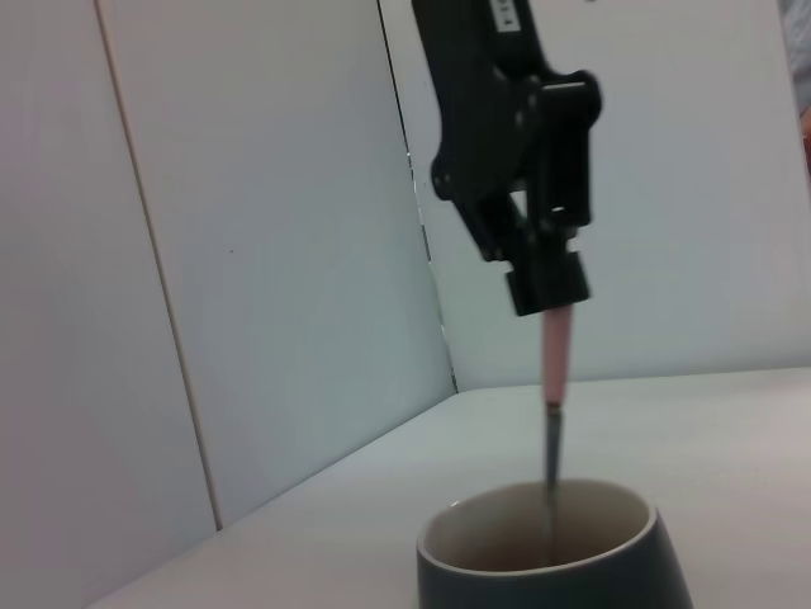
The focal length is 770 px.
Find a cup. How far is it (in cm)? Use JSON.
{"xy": [479, 551], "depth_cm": 28.3}
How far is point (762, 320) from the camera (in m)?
0.732
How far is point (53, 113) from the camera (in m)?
0.526
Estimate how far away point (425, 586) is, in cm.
24.7
